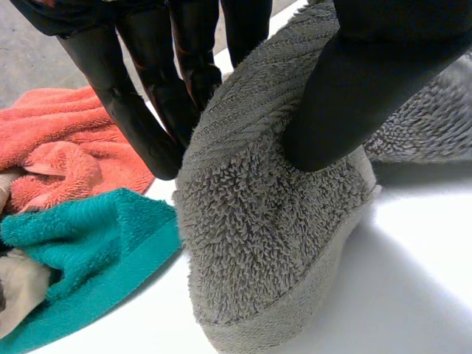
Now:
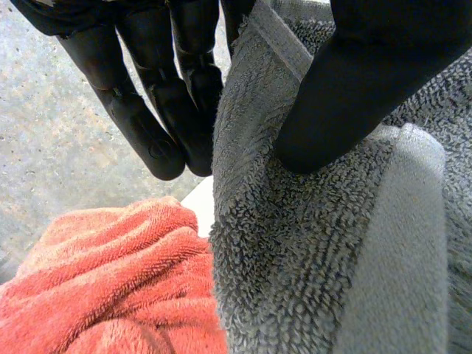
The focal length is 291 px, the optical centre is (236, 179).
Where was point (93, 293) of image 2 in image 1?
[51, 124]
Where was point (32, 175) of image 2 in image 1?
[5, 52]
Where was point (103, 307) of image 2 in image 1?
[58, 133]
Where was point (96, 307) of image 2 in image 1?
[53, 132]
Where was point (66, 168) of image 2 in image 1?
[38, 53]
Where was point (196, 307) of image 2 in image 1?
[118, 147]
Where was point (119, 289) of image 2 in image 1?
[69, 126]
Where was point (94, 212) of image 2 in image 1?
[59, 91]
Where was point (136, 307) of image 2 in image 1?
[79, 141]
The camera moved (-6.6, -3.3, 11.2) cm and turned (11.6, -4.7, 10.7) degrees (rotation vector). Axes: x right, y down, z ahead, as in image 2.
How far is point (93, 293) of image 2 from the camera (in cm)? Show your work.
Match in image 1: (51, 124)
Lens distortion: small
With the camera's turn undone = (51, 124) rotated by (-11.6, 4.7, -10.7) degrees = (83, 216)
Disparity in y = 216 − 293 = -77 px
Pixels from centre = 216 − 179 = 37 px
Depth = (focal length × move down − pixels from centre × move ahead) / disparity = (291 × (-3.3) − 37 × 11.2) / (-77) = (-960.3 − 414.4) / (-77) = -1374.7 / (-77) = 17.9 cm
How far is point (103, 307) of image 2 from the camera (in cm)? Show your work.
Match in image 1: (58, 133)
Lens distortion: small
With the camera's turn undone = (58, 133) rotated by (-11.6, 4.7, -10.7) degrees = (89, 223)
Disparity in y = 223 − 307 = -84 px
Pixels from centre = 223 − 179 = 44 px
Depth = (focal length × move down − pixels from centre × move ahead) / disparity = (291 × (-3.3) − 44 × 11.2) / (-84) = (-960.3 − 492.8) / (-84) = -1453.1 / (-84) = 17.3 cm
